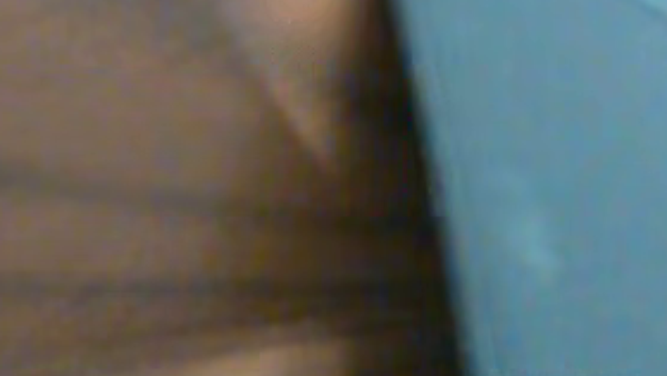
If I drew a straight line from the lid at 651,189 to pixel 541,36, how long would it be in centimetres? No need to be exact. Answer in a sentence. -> That's roughly 4 centimetres.
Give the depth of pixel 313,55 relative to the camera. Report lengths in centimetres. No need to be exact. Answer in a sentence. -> That's 12 centimetres.
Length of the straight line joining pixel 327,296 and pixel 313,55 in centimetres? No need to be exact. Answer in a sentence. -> That's roughly 4 centimetres.
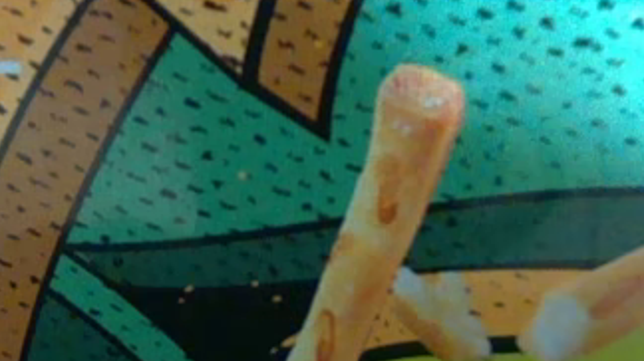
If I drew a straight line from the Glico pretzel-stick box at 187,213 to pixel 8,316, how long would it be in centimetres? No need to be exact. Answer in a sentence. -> That's roughly 2 centimetres.
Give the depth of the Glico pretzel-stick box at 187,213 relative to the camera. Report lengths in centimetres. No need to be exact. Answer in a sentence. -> That's 5 centimetres.
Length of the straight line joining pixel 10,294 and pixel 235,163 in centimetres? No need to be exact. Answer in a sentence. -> That's roughly 2 centimetres.
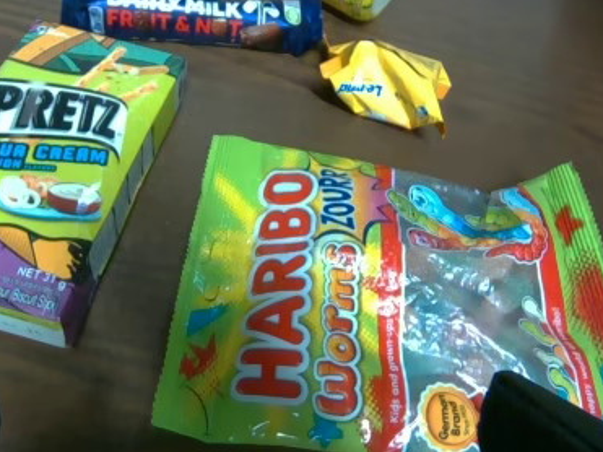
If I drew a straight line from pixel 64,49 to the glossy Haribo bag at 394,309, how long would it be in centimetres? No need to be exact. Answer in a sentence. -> That's roughly 19 centimetres.
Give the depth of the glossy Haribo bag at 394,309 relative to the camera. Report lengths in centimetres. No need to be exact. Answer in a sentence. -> That's 21 centimetres.
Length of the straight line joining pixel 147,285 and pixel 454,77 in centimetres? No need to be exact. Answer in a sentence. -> That's roughly 23 centimetres.
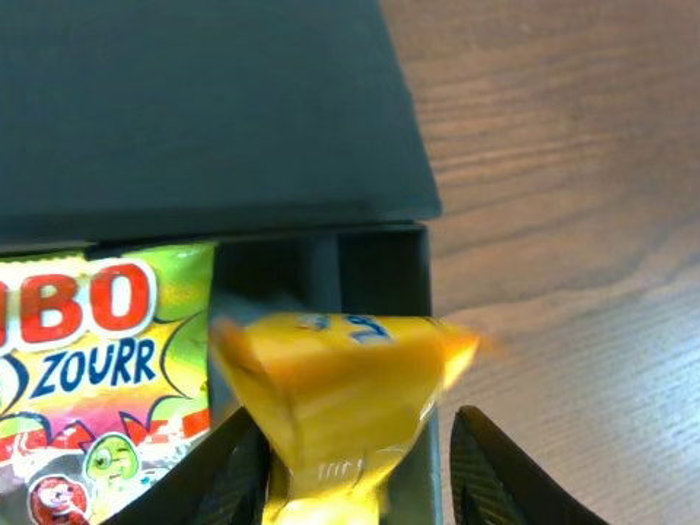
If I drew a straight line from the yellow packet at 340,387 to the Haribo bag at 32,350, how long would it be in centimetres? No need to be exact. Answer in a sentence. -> That's roughly 12 centimetres.
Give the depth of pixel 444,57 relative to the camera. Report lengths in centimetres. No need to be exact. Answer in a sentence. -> That's 21 centimetres.
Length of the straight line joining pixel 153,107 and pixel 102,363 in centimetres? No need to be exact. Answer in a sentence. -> That's roughly 9 centimetres.
